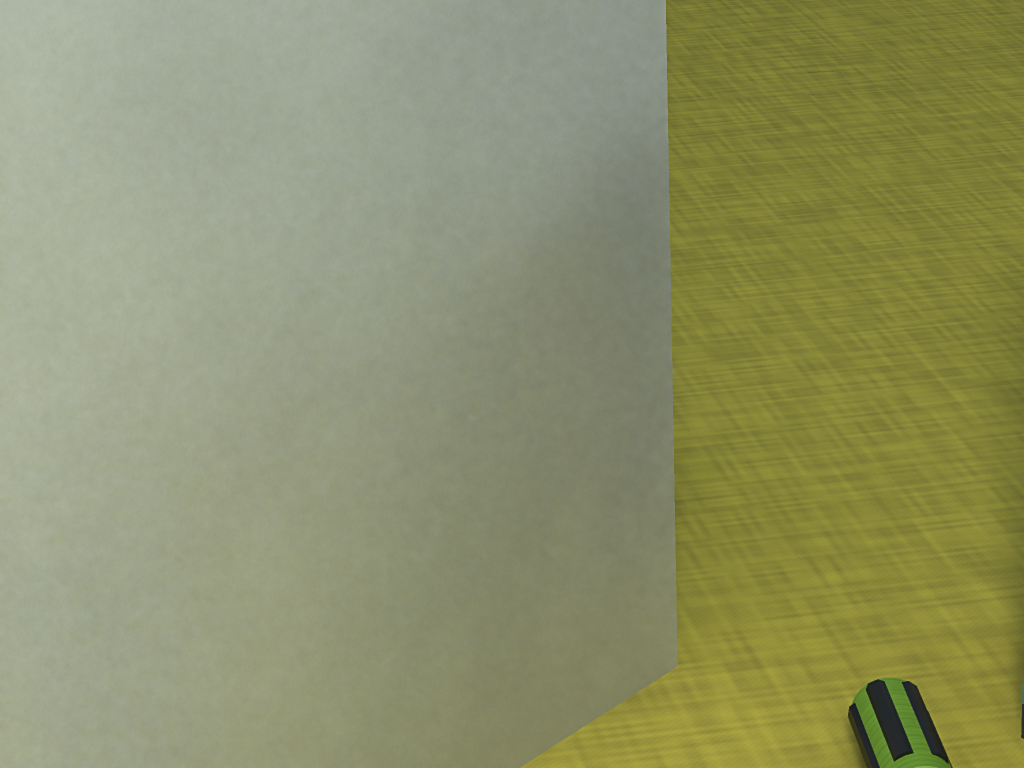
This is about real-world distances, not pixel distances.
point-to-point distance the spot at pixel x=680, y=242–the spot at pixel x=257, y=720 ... 53.2 cm
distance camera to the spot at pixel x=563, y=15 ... 73.5 cm
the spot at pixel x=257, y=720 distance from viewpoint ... 69.5 cm
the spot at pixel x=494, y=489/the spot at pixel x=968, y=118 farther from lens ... the spot at pixel x=968, y=118
